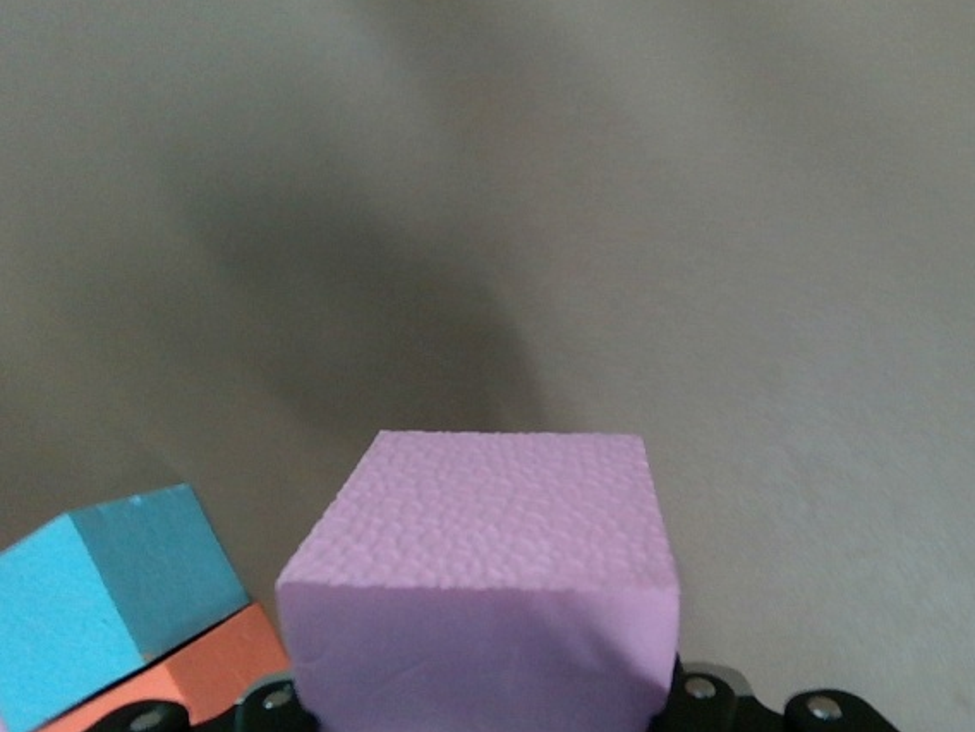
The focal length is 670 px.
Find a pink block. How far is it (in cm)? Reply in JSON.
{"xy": [478, 602], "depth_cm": 9.5}
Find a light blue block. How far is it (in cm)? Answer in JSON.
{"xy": [115, 581], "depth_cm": 22.7}
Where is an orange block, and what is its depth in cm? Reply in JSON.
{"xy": [203, 676], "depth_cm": 23.5}
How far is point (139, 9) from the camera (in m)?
0.287
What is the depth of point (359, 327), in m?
0.276
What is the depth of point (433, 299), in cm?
27.2
